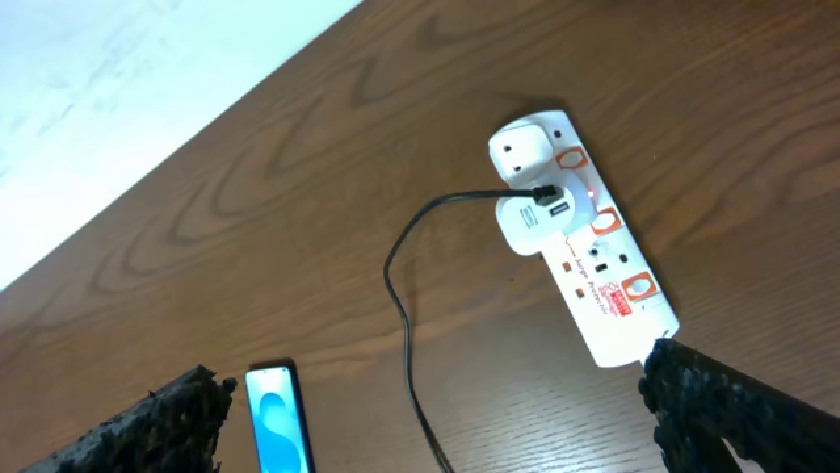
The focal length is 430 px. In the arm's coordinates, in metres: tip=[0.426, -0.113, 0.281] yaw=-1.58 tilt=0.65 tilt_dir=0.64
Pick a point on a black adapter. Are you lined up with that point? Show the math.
Black adapter: pixel (541, 197)
Going straight down, the gripper lands at: (564, 300)
Offset right in the picture ≈ -0.007 m
Offset up in the picture ≈ 0.078 m
Picture right, in the arm's axes = (cos(yaw), sin(yaw)) = (cos(-1.58), sin(-1.58)) = (-0.009, -1.000)
Picture up, in the arm's axes = (-sin(yaw), cos(yaw)) = (1.000, -0.009)
Move = offset right × picture right + offset up × picture up = -0.007 × (-0.009, -1.000) + 0.078 × (1.000, -0.009) = (0.078, 0.006) m
Target = tip + move = (0.426, -0.113) + (0.078, 0.006) = (0.504, -0.107) m
Distance to move = √(0.078² + 0.006²) = 0.078 m
Lined up (within 0.02 m)? 0.078 ≥ 0.02, so no
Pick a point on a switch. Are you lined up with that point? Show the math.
Switch: pixel (607, 222)
Going straight down, the gripper lands at: (564, 300)
Offset right in the picture ≈ 0.035 m
Offset up in the picture ≈ 0.062 m
Picture right, in the arm's axes = (cos(yaw), sin(yaw)) = (cos(-1.58), sin(-1.58)) = (-0.009, -1.000)
Picture up, in the arm's axes = (-sin(yaw), cos(yaw)) = (1.000, -0.009)
Move = offset right × picture right + offset up × picture up = 0.035 × (-0.009, -1.000) + 0.062 × (1.000, -0.009) = (0.062, -0.036) m
Target = tip + move = (0.426, -0.113) + (0.062, -0.036) = (0.488, -0.149) m
Distance to move = √(0.062² + (-0.036)²) = 0.072 m
Lined up (within 0.02 m)? 0.072 ≥ 0.02, so no
